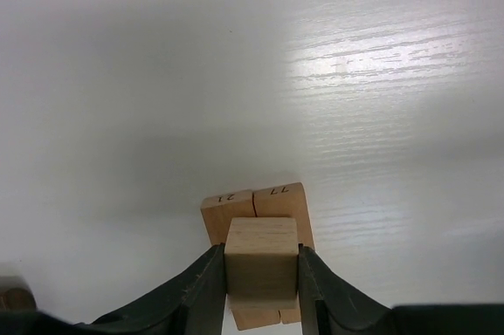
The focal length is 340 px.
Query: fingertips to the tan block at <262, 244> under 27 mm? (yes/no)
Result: yes
